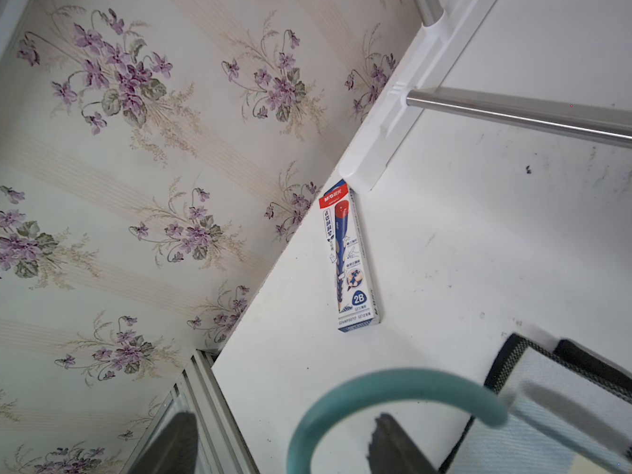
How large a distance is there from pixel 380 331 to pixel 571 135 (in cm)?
24.3

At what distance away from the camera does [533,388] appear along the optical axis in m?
0.249

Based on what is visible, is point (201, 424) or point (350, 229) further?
point (201, 424)

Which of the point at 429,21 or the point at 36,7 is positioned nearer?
the point at 36,7

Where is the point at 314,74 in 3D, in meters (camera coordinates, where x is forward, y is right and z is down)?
(0.474, -0.005, -0.219)

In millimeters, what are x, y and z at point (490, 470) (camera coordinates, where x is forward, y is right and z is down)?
(231, 118, 151)

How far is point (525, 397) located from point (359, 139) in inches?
11.60

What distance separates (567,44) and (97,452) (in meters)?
0.820

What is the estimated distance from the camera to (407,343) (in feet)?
1.097

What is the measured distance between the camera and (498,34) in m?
0.407

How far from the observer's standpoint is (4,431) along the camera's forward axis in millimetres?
385

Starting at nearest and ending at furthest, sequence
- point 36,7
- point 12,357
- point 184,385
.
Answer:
1. point 36,7
2. point 12,357
3. point 184,385

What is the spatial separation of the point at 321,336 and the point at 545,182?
268 millimetres

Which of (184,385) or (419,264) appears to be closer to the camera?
(419,264)

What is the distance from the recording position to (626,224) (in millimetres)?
277

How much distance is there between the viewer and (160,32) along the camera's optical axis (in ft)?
1.118

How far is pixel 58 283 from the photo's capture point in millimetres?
364

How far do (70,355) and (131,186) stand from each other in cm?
24.7

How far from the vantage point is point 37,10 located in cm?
27.3

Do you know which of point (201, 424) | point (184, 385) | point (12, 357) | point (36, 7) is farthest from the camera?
point (184, 385)

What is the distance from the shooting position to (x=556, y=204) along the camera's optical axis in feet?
1.011

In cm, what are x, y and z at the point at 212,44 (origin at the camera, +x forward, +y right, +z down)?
(37.7, -12.6, -21.6)

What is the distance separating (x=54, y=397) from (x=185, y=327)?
0.202 meters
